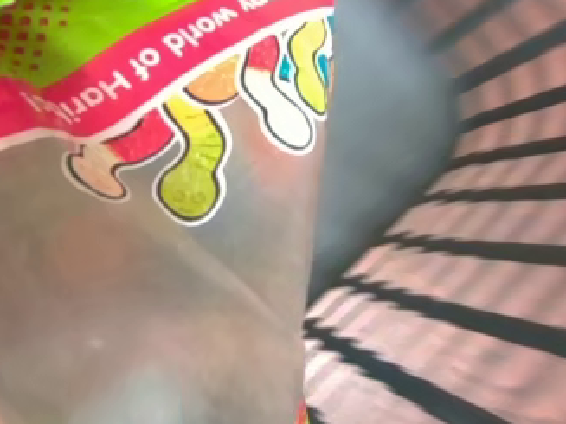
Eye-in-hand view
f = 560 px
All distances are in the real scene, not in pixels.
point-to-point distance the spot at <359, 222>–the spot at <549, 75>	12.5 cm
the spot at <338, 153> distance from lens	36.5 cm
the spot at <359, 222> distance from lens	36.1 cm
